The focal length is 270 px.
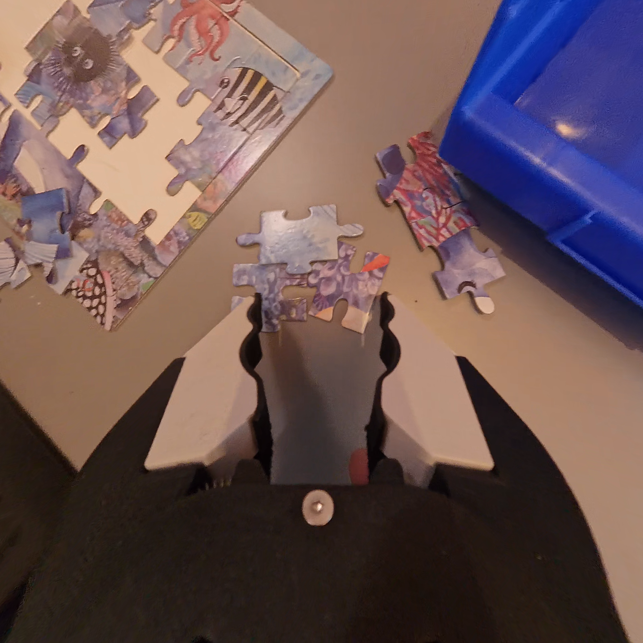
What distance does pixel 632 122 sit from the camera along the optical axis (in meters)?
0.14

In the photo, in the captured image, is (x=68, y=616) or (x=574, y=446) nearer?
(x=68, y=616)

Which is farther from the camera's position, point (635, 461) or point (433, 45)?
point (433, 45)

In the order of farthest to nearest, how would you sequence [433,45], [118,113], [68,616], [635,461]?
[118,113] → [433,45] → [635,461] → [68,616]

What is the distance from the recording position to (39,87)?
0.19 metres

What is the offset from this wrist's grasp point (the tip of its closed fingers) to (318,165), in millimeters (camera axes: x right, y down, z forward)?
(-2, -79, 10)

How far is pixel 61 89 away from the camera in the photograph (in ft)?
0.61

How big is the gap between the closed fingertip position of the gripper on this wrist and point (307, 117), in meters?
0.11

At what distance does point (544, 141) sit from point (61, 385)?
0.29 meters

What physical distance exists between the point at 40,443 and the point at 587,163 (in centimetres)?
31.4

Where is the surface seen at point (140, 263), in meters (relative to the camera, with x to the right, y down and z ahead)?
(-0.116, -0.037, 0.174)

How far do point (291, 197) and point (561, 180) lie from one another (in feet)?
0.42

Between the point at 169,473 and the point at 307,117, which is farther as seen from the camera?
the point at 307,117

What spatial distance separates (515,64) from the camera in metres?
0.10

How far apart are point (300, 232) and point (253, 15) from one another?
0.14 m

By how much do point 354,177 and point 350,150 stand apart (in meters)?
0.02

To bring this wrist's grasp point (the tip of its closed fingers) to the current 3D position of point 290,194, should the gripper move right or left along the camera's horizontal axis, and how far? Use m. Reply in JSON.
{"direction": "left", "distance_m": 0.019}

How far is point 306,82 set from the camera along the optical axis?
0.17 meters

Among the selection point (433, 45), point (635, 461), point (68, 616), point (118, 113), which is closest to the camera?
point (68, 616)

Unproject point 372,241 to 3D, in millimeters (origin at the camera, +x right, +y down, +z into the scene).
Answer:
(30, -47, 157)

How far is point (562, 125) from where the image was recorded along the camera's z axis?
14.4cm

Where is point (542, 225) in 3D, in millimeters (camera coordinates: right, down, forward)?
(96, -42, 118)

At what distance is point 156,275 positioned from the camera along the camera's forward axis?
0.17m

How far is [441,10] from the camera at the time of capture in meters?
0.16

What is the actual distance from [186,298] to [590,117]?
247 mm

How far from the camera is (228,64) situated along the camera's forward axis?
0.17 meters

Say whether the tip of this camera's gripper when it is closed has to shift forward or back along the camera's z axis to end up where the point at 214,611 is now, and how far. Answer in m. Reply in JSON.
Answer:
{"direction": "back", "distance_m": 0.114}
